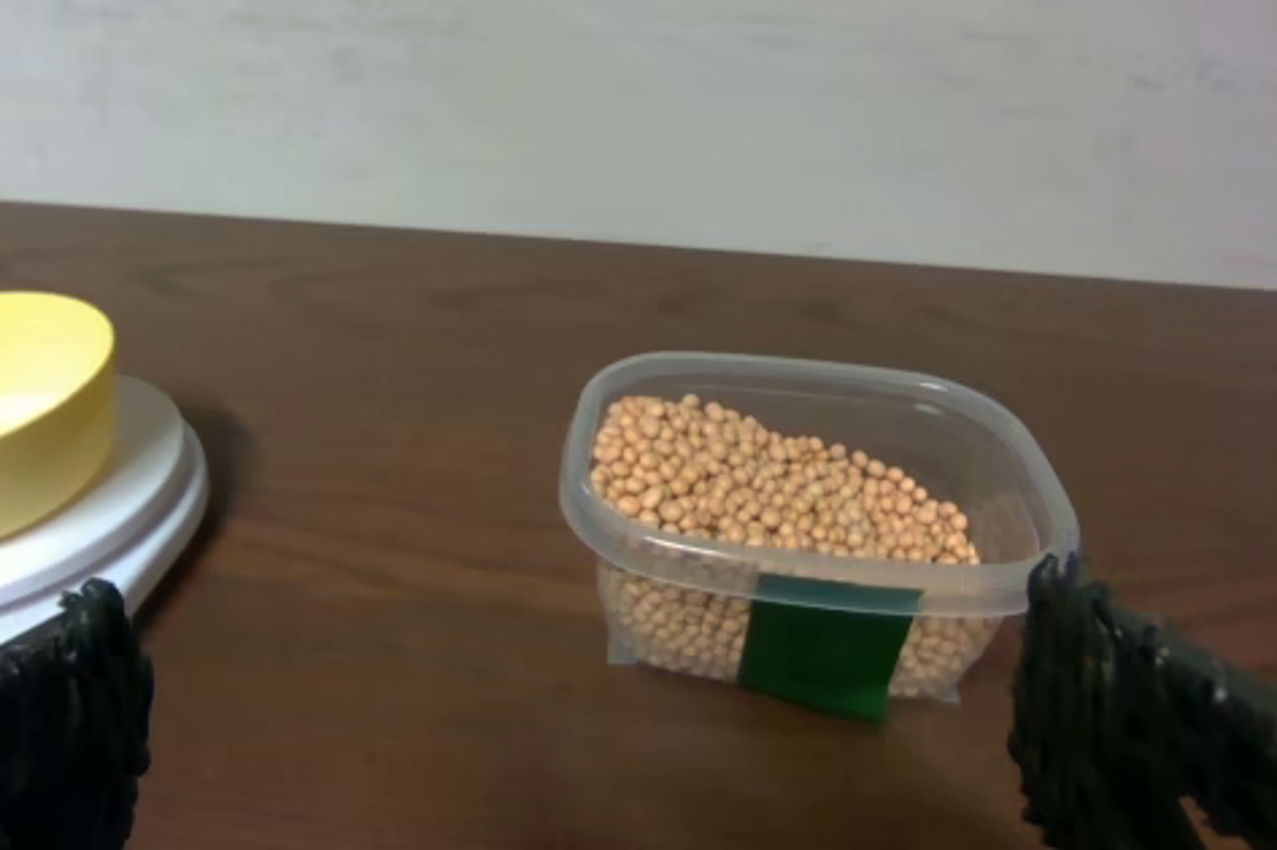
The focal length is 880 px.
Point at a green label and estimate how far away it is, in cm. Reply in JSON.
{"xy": [822, 651], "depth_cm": 26.5}
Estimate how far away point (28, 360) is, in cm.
34.0
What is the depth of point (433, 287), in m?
0.55
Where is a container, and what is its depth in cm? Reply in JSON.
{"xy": [876, 630], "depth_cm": 25.4}
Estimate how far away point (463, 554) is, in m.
0.35
